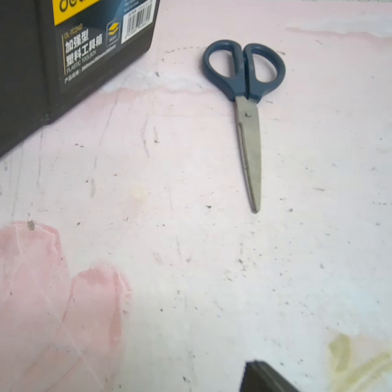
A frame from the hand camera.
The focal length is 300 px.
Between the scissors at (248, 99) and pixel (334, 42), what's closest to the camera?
The scissors at (248, 99).
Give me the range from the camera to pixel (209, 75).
28 cm.
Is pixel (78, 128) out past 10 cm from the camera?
Yes.
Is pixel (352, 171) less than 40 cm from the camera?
Yes.
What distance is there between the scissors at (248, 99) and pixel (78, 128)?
13 cm.
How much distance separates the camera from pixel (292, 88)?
30 cm.
